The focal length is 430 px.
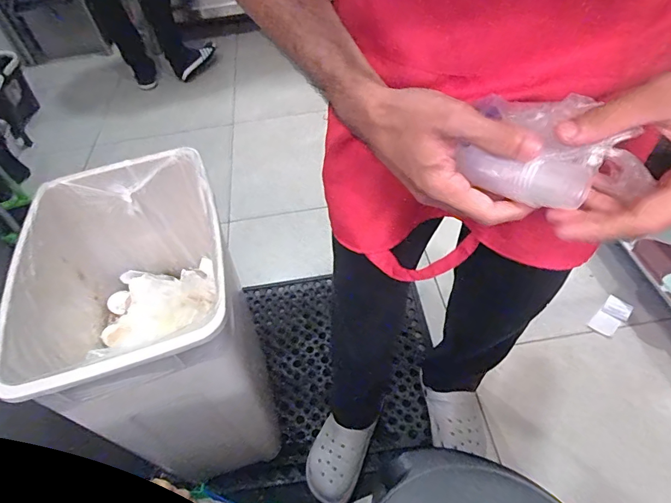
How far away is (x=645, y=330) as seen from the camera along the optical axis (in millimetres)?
1117

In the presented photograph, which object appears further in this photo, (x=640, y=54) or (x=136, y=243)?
(x=136, y=243)

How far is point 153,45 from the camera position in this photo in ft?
7.793

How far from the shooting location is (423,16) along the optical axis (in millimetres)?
375

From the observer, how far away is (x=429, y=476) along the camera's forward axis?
443 mm

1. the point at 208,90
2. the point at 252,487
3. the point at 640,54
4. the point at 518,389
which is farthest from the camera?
the point at 208,90

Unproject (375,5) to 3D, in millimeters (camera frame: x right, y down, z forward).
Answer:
(35, -220, 389)

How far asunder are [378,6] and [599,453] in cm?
102.8

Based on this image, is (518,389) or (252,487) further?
(518,389)

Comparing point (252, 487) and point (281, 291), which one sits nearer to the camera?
point (252, 487)

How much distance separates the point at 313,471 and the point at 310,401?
0.607ft

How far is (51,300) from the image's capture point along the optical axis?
0.697 metres

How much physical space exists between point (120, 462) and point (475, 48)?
93.2 centimetres

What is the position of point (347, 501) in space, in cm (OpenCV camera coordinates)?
(2.5, 51.1, 88.5)

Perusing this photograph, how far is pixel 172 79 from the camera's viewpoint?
95.34 inches

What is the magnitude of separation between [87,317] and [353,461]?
581 millimetres

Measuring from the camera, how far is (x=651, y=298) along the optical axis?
1146 mm

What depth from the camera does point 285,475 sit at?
0.938 meters

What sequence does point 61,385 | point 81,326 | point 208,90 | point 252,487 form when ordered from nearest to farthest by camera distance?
point 61,385 → point 81,326 → point 252,487 → point 208,90

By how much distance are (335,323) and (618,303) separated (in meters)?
0.753

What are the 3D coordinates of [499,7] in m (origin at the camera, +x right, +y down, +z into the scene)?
(0.137, -0.204, 0.363)

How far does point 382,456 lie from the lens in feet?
3.104

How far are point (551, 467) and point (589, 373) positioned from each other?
27.2cm
